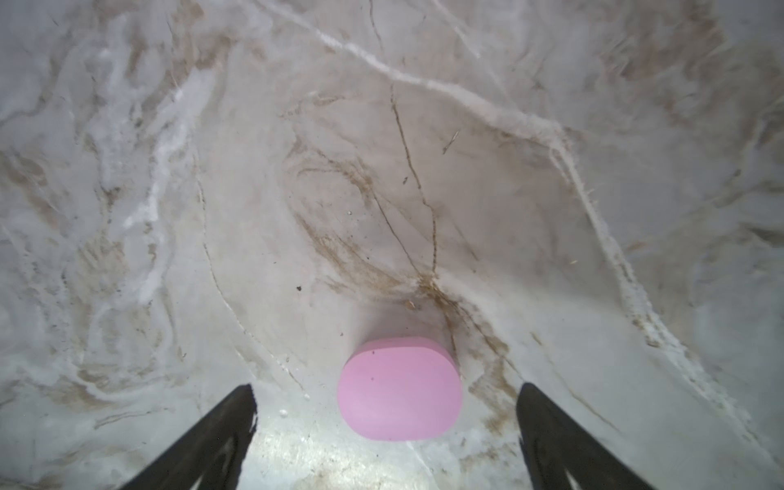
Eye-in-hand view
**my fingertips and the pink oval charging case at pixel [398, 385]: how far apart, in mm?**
36

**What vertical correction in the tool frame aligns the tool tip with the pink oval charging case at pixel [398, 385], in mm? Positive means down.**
26

